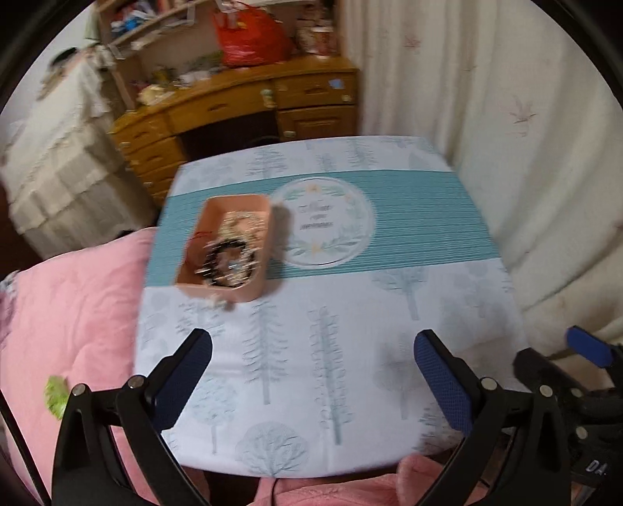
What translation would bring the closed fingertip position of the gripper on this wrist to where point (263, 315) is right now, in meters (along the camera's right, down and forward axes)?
(-0.066, 0.039, 0.201)

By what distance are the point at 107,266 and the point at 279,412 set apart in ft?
2.275

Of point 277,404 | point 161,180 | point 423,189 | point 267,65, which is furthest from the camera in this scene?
point 161,180

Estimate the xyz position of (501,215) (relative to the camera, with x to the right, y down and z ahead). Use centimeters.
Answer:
(35.3, -8.9, 33.0)

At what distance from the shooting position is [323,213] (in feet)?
1.353

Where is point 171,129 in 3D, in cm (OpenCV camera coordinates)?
(-63.4, -61.4, 84.0)

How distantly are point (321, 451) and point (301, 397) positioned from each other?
0.263 feet

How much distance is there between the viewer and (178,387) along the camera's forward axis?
73 millimetres

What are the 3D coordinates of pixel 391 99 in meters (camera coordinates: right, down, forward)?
(0.242, -0.487, 0.561)

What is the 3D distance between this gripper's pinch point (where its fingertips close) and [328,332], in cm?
19.3

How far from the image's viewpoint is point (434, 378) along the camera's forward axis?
0.271 feet

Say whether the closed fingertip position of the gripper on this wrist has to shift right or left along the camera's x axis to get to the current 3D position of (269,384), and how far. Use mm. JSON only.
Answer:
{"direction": "left", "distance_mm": 53}

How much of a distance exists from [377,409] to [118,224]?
1.621 metres

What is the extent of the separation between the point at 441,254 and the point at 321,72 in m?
0.839

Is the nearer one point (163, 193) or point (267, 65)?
point (267, 65)

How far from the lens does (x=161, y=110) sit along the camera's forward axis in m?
0.739

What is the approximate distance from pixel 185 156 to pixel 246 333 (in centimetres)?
106.2

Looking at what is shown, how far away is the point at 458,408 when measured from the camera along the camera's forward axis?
0.201 feet

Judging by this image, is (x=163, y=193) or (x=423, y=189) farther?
(x=163, y=193)

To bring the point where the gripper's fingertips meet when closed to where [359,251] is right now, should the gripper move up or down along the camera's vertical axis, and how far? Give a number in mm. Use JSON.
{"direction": "up", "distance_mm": 53}

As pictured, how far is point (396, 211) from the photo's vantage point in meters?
0.405

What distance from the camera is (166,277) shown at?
37.6cm

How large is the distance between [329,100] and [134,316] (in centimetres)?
105.3

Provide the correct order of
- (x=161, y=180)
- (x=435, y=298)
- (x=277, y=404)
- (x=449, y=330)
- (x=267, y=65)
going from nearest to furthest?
(x=277, y=404)
(x=449, y=330)
(x=435, y=298)
(x=267, y=65)
(x=161, y=180)

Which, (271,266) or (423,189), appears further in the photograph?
(423,189)

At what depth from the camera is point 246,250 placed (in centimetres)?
36.6

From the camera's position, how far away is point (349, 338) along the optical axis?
1.006ft
